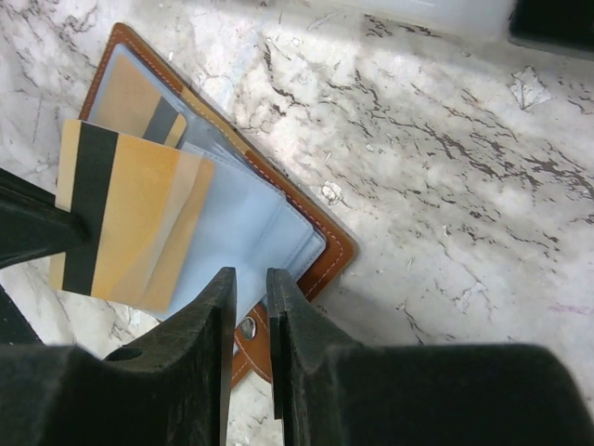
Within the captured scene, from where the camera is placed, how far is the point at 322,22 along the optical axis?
145 mm

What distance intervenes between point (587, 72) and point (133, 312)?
0.716 feet

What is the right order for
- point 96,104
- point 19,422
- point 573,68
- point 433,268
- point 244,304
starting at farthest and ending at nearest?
point 96,104, point 244,304, point 433,268, point 573,68, point 19,422

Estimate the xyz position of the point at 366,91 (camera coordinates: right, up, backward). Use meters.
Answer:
(0.024, 0.046, -0.141)

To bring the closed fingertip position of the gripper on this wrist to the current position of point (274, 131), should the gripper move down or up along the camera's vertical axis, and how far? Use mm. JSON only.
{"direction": "up", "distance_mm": 56}

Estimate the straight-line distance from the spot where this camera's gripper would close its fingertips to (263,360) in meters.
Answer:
0.041

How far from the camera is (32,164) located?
0.245 m

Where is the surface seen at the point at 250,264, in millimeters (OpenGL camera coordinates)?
(-19, -16, -160)

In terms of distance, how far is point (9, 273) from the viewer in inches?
10.94

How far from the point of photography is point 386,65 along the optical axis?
137 millimetres

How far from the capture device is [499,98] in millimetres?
123

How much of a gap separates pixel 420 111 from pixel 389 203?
32 millimetres

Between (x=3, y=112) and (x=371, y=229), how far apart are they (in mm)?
258

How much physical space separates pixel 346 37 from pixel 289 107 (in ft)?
0.105

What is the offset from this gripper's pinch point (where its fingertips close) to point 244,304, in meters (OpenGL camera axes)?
(-0.005, -0.014, -0.015)

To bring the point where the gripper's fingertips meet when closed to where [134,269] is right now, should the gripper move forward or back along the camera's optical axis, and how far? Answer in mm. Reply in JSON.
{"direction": "forward", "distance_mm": 19}

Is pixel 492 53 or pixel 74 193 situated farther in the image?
pixel 74 193

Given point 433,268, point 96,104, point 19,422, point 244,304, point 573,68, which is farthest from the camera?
point 96,104

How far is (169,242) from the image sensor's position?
6.49 inches

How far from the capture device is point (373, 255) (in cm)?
14.8

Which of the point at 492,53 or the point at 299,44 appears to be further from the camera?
the point at 299,44

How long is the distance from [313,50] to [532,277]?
10.6 cm

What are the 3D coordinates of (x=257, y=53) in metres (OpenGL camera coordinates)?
(-0.016, 0.067, -0.159)

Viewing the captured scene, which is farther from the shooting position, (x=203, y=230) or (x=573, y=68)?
(x=203, y=230)

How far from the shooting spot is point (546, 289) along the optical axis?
124 mm

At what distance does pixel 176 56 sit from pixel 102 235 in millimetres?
86

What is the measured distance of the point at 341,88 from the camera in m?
0.146
